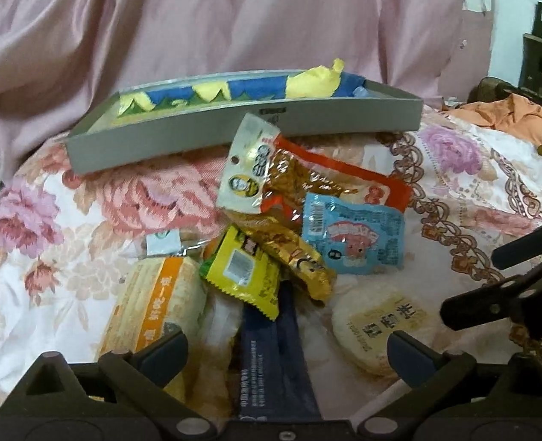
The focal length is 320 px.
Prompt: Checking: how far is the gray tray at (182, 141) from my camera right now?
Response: ~255 mm

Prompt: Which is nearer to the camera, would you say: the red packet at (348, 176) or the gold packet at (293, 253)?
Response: the gold packet

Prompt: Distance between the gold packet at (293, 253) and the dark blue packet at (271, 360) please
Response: ~82 mm

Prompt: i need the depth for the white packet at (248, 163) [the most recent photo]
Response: ~263 mm

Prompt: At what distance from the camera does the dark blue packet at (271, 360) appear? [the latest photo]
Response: ~166 mm

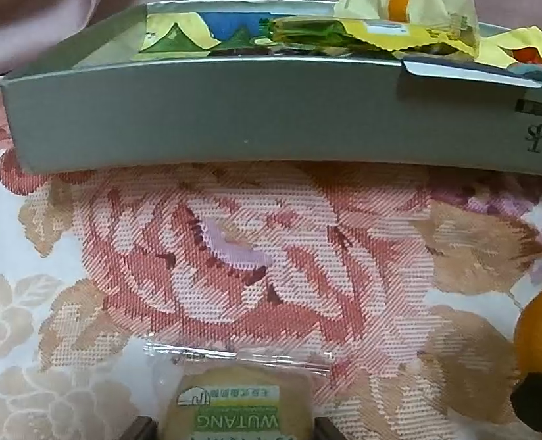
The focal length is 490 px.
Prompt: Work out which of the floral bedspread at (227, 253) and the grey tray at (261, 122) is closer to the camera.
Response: the grey tray

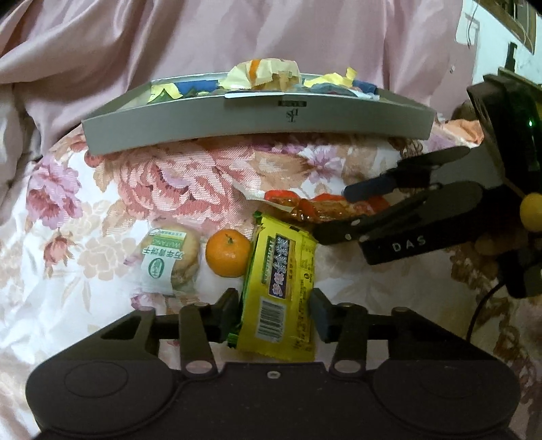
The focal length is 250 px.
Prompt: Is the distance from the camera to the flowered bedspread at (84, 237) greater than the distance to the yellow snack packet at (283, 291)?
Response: yep

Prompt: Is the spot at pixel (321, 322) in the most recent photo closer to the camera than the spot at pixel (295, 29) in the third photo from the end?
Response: yep

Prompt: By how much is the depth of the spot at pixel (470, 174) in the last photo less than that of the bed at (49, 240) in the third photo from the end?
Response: 142 mm

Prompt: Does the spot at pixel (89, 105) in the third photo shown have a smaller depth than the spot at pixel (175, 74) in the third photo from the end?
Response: yep

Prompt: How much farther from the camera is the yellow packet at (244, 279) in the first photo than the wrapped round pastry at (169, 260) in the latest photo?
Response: 31 mm

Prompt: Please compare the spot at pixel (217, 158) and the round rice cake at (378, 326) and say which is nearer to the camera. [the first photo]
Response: the round rice cake at (378, 326)

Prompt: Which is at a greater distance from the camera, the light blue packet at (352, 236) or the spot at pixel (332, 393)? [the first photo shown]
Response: the light blue packet at (352, 236)

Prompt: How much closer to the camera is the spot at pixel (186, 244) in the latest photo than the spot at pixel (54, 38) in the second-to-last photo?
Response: 171 mm

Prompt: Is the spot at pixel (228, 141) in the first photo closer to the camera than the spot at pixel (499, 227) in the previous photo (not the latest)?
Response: nope

